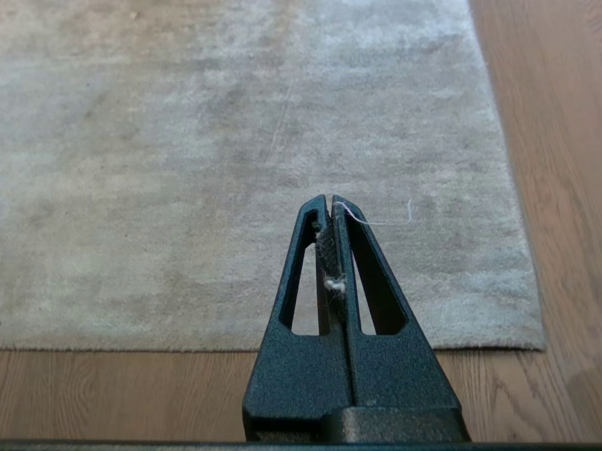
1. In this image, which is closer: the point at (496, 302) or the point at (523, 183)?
The point at (496, 302).
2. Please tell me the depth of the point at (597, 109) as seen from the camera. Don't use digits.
Eighty-seven centimetres.
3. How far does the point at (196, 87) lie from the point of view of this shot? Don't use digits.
Ninety-two centimetres.
